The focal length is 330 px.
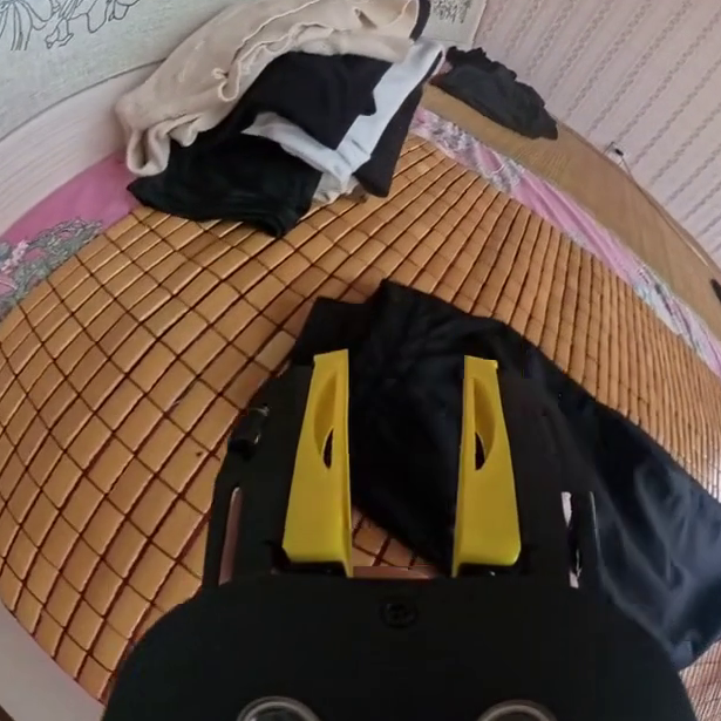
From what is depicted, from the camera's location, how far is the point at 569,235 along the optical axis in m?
0.57

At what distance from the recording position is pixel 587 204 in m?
0.70

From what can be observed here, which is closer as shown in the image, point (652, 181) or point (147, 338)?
point (147, 338)

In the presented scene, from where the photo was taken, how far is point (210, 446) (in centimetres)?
25.4

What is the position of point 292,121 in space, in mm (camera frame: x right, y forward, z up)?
(-74, 271, 231)

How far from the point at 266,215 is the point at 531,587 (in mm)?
379

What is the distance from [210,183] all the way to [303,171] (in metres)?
0.11

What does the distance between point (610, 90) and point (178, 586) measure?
2.08 metres

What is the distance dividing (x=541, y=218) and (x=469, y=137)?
0.32 metres

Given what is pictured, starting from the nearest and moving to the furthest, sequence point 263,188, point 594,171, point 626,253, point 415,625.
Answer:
point 415,625 → point 263,188 → point 626,253 → point 594,171

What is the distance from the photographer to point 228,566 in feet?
0.20

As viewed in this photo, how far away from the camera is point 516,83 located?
0.92 metres

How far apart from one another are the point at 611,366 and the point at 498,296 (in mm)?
221

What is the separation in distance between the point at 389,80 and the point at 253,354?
1.137 feet

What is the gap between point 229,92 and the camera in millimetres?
246

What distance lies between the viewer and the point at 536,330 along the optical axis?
0.40 m

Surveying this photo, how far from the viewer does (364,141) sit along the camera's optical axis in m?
0.32

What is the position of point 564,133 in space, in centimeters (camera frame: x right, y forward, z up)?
(85.8, 104.8, 100.7)

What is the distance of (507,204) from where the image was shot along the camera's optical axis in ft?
1.80

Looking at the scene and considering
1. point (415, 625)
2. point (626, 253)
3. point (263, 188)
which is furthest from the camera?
point (626, 253)

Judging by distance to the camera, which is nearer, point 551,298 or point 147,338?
point 147,338

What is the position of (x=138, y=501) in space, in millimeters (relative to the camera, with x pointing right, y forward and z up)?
(-179, 219, -110)

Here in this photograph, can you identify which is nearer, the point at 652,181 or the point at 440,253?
the point at 440,253
